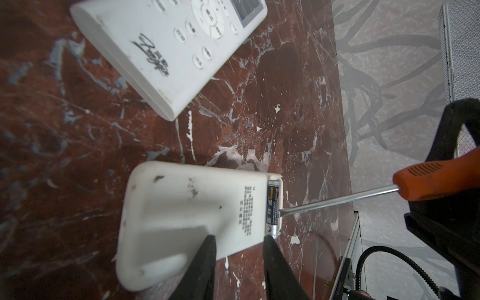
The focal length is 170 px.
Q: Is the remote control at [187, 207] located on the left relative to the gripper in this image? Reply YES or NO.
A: YES
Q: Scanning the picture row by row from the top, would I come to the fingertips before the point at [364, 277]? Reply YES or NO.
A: YES.
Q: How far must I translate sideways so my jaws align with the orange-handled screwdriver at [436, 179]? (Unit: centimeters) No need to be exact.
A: For the orange-handled screwdriver at [436, 179]: 13 cm right.
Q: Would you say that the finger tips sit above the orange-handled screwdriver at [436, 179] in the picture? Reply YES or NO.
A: NO.
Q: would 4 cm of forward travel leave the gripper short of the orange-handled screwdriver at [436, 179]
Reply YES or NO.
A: NO
